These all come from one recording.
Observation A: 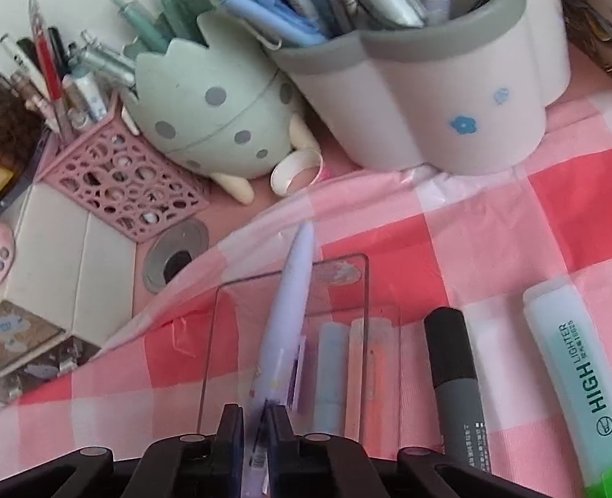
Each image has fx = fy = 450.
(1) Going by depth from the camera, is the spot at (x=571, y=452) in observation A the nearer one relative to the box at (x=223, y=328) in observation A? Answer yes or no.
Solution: Yes.
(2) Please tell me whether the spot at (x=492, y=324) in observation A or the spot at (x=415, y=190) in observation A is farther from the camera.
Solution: Of the two, the spot at (x=492, y=324) in observation A and the spot at (x=415, y=190) in observation A, the farther is the spot at (x=415, y=190) in observation A.
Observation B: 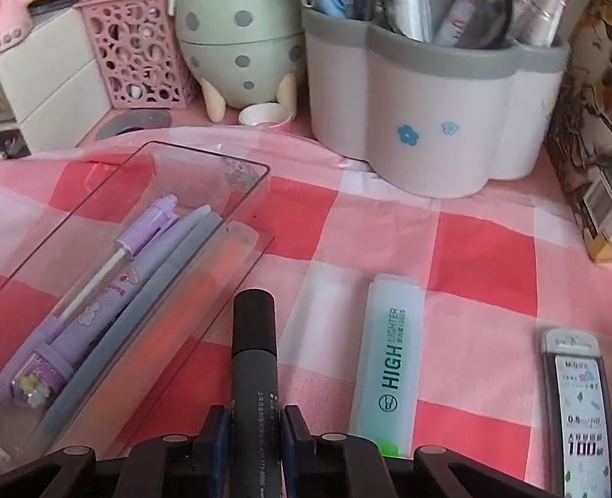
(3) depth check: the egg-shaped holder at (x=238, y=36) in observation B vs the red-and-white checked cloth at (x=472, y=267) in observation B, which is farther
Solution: Comparing the red-and-white checked cloth at (x=472, y=267) in observation B and the egg-shaped holder at (x=238, y=36) in observation B, the more distant object is the egg-shaped holder.
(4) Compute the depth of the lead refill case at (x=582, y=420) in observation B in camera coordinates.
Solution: Along the camera's viewing axis, the lead refill case at (x=582, y=420) in observation B is 0.151 m out.
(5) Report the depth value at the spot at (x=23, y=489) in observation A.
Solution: Relative to the camera, the spot at (x=23, y=489) in observation A sits at a depth of 0.060 m.
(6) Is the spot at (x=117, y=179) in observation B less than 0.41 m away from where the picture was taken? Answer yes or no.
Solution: Yes.
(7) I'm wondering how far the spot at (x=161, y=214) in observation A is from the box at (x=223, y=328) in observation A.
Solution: The distance separating the box at (x=223, y=328) in observation A and the spot at (x=161, y=214) in observation A is roughly 0.110 m.
